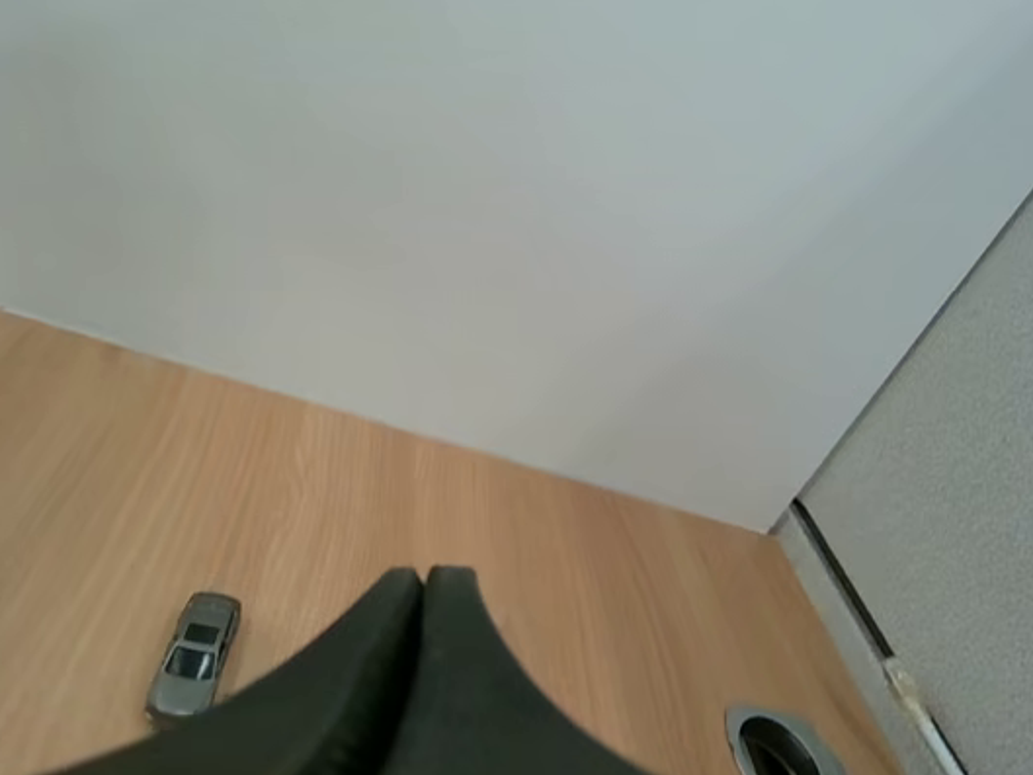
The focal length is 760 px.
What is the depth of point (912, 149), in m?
0.492
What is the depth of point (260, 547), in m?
0.425
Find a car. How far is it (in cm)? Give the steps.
Pixel: (186, 682)
Opposite edges: (166, 649), (222, 672)
Span in the image = sqrt((222 - 166)**2 + (672 - 649)**2) = 61 px
Real span ~ 2.6 cm
Distance from the camera = focal length * real span / span in the image = 760 * 2.6 / 61 = 32.4 cm
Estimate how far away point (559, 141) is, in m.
0.464
